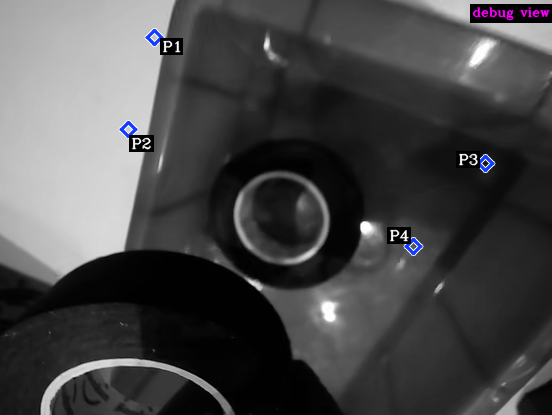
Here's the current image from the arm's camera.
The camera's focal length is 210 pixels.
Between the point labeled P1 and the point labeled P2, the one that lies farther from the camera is the point labeled P2.
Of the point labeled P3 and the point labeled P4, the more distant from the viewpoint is the point labeled P4.
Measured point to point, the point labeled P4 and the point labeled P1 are 9.2 inches apart.
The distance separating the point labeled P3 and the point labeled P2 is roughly 10.0 inches.
